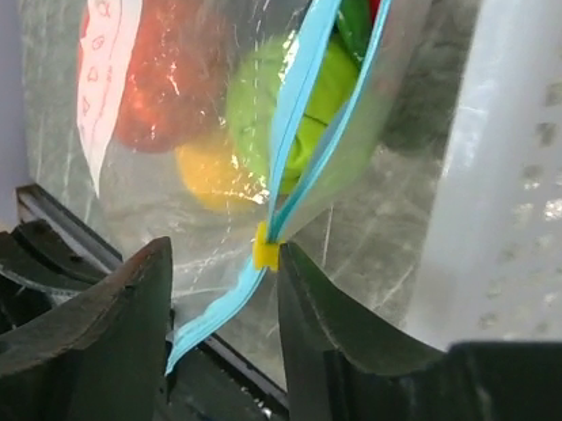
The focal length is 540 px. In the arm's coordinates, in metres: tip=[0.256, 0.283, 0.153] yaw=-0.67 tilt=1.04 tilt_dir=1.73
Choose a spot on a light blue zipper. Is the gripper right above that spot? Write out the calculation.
Light blue zipper: pixel (240, 291)
Where the gripper would land: (480, 180)
Offset right in the image: about -0.029 m
Offset up in the image: about -0.031 m
Image right, in the arm's axes = (cos(yaw), sin(yaw)) = (cos(-0.67), sin(-0.67)) = (0.784, -0.621)
Image up, in the arm's axes = (-sin(yaw), cos(yaw)) = (0.621, 0.784)
Move = offset right * image right + offset up * image up = -0.029 * (0.784, -0.621) + (-0.031) * (0.621, 0.784) = (-0.042, -0.006) m
New position = tip + move = (0.256, 0.283) + (-0.042, -0.006) = (0.214, 0.277) m
Distance to move = sqrt((-0.042)^2 + (-0.006)^2) = 0.042 m
Lined up (within 0.02 m)? 0.042 >= 0.02, so no
